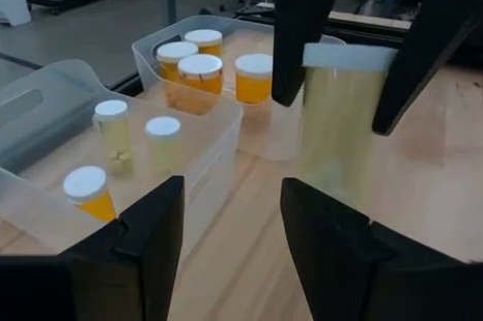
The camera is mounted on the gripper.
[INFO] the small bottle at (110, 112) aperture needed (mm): 22
